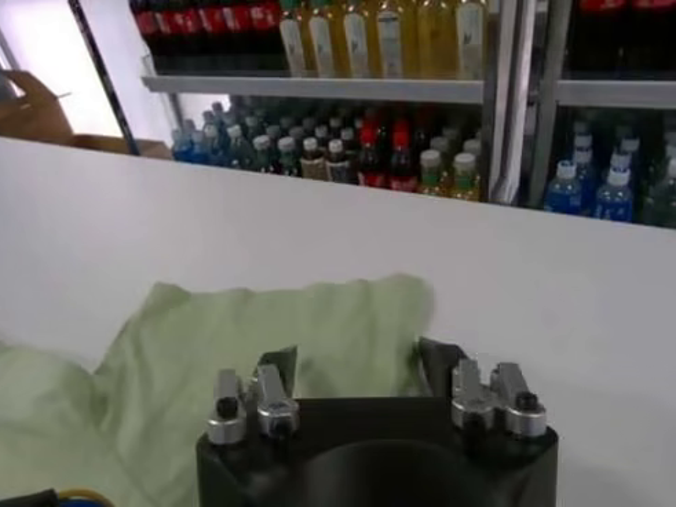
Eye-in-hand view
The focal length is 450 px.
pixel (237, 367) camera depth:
9.3 inches
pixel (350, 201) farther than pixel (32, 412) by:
4.8 inches
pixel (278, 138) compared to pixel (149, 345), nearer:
pixel (149, 345)
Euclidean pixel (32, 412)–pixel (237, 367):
4.2 inches
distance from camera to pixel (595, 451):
6.8 inches
